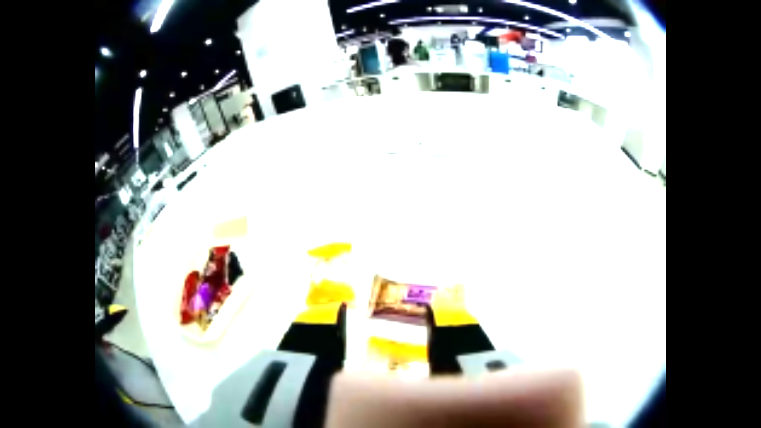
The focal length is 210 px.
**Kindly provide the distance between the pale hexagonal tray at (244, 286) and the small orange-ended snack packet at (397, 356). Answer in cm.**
That's roughly 16.7 cm.

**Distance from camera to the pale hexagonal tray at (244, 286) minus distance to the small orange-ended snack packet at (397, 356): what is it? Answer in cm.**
It's 4.4 cm deeper.

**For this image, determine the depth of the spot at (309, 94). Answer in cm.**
About 229.9 cm.

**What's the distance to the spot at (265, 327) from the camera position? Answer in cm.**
The spot at (265, 327) sits about 16.8 cm away.

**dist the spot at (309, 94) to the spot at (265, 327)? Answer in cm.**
About 284.7 cm apart.

